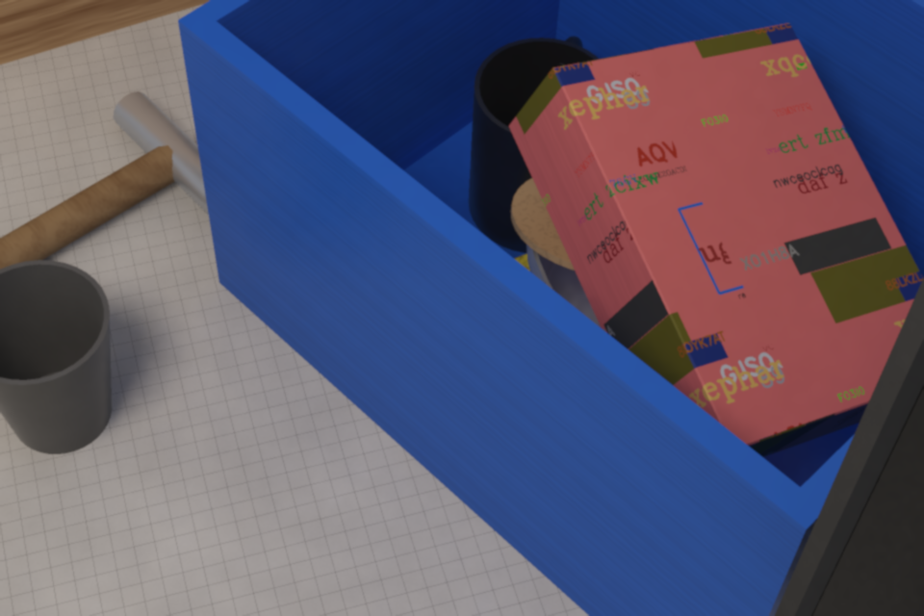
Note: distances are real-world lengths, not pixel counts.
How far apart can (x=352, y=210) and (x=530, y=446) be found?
14.6 cm

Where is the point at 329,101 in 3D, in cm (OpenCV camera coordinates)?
(-7.7, -12.0, 91.2)

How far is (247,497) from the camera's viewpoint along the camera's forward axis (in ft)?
2.895

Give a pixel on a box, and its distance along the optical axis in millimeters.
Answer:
(725,228), 761 millimeters

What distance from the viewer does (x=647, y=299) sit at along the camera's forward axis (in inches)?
29.16

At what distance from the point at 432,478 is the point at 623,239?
0.217 m

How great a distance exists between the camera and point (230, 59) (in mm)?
777

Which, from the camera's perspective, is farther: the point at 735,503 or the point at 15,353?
the point at 15,353

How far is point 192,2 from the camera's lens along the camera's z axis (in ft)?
3.638

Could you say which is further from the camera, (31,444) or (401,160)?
(401,160)

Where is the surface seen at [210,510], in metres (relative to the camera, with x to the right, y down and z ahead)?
(-0.140, 0.113, 0.877)

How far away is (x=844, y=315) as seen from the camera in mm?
765

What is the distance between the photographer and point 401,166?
1.019 meters

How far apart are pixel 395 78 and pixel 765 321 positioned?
0.310m

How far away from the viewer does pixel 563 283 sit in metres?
0.897

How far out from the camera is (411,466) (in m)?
0.897

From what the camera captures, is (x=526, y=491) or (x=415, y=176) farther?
(x=415, y=176)

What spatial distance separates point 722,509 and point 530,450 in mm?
133
